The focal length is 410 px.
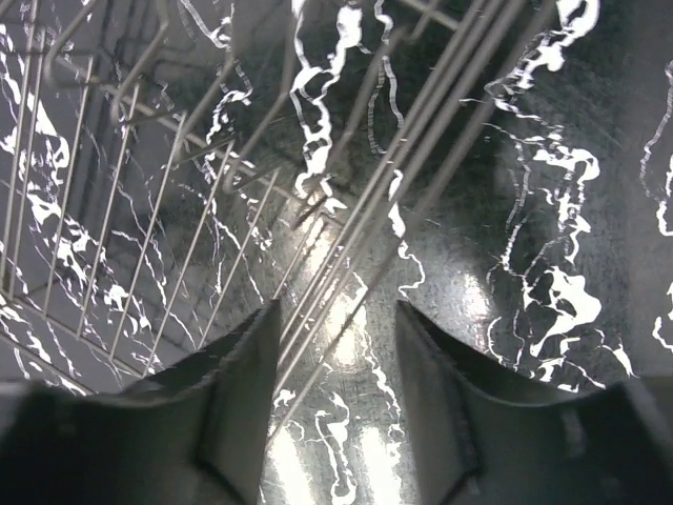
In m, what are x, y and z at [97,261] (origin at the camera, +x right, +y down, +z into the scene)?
(-0.184, 0.003, 0.309)

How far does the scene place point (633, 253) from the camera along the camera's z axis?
21.5cm

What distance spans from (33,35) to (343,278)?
0.808 ft

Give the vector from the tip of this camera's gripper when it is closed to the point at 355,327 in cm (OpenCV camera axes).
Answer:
(1.2, 2.8, 12.5)

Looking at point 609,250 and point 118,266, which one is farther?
point 118,266

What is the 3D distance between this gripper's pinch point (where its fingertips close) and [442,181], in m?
0.114

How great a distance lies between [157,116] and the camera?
25.4 cm

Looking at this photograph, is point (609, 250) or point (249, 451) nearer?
point (249, 451)

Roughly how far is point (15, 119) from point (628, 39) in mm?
367

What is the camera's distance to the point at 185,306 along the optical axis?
0.304 metres

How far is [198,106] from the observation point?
0.245 m

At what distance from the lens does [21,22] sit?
0.253 meters

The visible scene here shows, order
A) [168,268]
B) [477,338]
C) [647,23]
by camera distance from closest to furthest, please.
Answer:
[647,23], [477,338], [168,268]

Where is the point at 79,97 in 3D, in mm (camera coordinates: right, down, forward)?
(-169, -103, 263)

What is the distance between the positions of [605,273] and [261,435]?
201 mm

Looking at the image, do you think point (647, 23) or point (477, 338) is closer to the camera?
point (647, 23)

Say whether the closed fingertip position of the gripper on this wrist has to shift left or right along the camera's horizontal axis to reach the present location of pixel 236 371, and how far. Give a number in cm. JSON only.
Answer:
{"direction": "left", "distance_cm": 2.1}

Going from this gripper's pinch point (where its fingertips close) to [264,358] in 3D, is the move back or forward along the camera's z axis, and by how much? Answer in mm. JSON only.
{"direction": "back", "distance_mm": 31}

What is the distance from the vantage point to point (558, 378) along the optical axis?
0.824ft

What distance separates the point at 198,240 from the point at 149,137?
72mm

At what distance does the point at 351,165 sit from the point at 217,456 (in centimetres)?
18.5

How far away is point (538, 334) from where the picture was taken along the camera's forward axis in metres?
0.244

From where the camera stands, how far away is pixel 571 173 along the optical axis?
0.684 ft

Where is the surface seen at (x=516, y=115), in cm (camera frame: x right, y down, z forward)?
(8.8, -7.1, 20.5)

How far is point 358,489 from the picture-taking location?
12.97 inches

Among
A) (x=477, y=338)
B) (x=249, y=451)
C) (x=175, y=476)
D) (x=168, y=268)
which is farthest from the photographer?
(x=168, y=268)

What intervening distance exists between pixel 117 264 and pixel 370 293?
0.630ft
